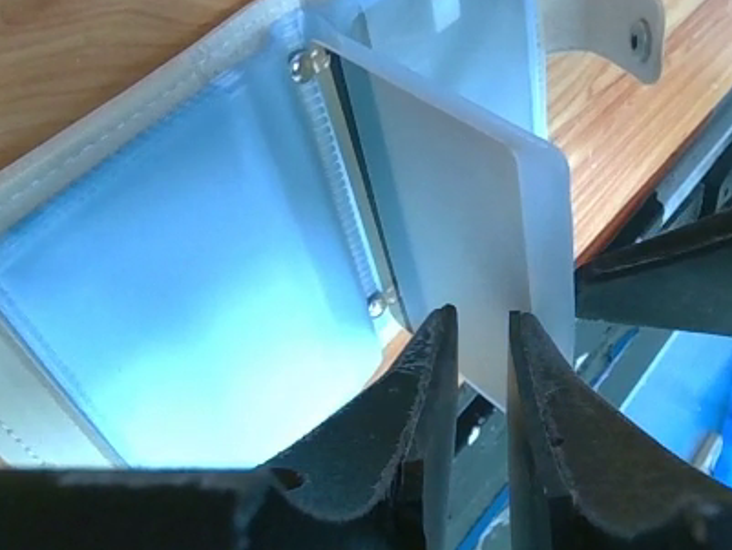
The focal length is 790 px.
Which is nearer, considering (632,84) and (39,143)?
(39,143)

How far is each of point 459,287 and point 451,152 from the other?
0.037 meters

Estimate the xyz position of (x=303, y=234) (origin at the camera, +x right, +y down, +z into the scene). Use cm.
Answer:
(-1.2, -0.9, 17.1)

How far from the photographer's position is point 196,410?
16.8 centimetres

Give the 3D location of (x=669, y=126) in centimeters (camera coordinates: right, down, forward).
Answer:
(13.2, -6.5, 32.7)

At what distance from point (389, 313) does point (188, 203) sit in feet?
0.248

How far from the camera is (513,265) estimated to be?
14.1 cm

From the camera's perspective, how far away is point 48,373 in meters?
0.140

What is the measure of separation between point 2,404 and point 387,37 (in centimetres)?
9.7

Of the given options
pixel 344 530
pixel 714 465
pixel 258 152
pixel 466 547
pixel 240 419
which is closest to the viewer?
pixel 344 530

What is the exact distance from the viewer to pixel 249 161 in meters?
0.152

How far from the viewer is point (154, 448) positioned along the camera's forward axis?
0.163 m

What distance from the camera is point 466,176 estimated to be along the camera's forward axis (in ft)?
0.450

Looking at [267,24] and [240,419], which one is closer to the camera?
[267,24]

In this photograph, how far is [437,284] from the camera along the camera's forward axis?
173mm

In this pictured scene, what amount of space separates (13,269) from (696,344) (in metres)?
0.498

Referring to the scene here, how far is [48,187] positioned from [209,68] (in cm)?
3.3

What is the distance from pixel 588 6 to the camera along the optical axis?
0.659 ft

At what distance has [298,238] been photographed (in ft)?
0.559

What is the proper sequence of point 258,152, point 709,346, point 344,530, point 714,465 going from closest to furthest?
point 344,530, point 258,152, point 709,346, point 714,465

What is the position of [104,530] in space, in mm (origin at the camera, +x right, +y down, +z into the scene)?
(-11, 10, 35)
